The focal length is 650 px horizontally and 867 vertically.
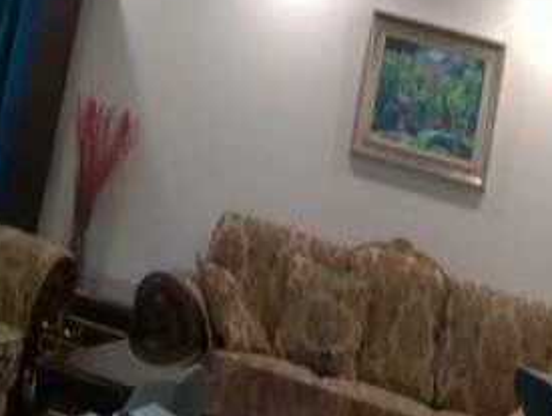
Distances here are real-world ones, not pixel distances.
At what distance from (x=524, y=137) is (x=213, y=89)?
183.5 cm

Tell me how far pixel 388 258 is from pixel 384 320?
0.856 feet

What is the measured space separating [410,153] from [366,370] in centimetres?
100.3

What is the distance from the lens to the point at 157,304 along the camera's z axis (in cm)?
294.3

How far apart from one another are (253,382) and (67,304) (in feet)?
2.967

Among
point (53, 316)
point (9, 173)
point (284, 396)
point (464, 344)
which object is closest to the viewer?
point (284, 396)

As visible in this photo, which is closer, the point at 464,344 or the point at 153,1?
the point at 464,344

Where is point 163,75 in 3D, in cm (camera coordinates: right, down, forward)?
(-67.5, -60.9, 399.8)

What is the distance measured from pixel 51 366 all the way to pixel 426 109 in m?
2.533

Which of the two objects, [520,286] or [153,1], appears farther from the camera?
[153,1]

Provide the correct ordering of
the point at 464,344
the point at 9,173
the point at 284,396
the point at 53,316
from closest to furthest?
the point at 284,396 → the point at 53,316 → the point at 464,344 → the point at 9,173

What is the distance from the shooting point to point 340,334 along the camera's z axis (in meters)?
3.227

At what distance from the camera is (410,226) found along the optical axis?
3.686 m

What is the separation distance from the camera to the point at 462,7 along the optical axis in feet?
12.167

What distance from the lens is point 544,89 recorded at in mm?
3593

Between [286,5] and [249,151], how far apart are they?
699 millimetres

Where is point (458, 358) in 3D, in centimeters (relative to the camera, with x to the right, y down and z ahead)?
(92.4, 56.7, 324.1)

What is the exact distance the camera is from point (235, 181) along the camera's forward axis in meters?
3.873

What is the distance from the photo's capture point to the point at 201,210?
153.41 inches

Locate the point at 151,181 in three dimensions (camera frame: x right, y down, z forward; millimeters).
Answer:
(-736, -123, 3962)

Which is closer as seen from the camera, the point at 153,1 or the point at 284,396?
the point at 284,396

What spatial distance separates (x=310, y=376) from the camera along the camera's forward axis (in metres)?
3.031

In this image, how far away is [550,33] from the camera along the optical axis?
3.605m
